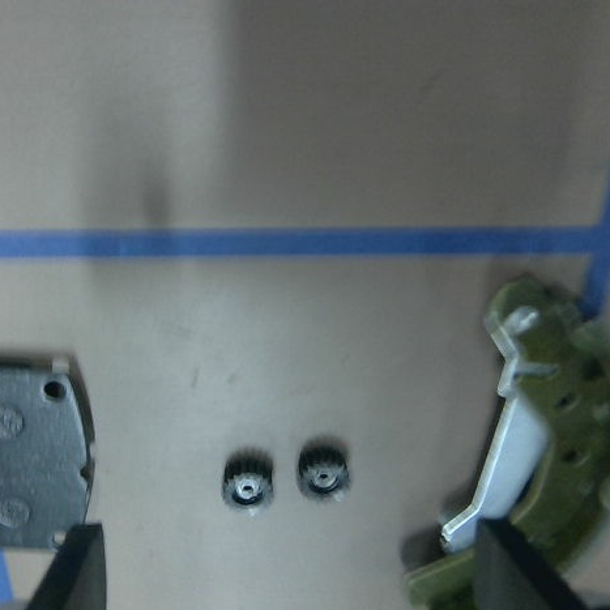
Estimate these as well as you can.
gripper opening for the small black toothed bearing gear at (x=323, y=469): 2 cm
